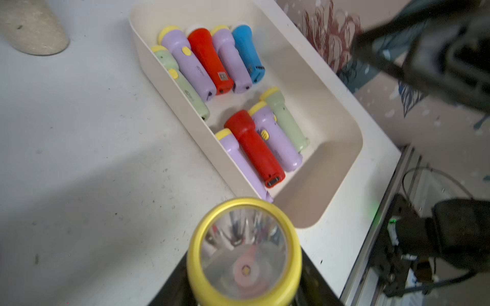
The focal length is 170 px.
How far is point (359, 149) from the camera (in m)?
0.295
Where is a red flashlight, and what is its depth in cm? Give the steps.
Position in the image: (240, 124)
Opposite edges: (233, 115), (279, 182)
Apparent span = sqrt((279 - 233)**2 + (182 - 115)**2) = 81 px
True span ~ 11.7 cm
Distance from the camera = focal length * true span / apparent span = 170 * 11.7 / 81 = 24.6 cm
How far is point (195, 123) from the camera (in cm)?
22.0
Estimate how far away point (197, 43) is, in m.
0.300
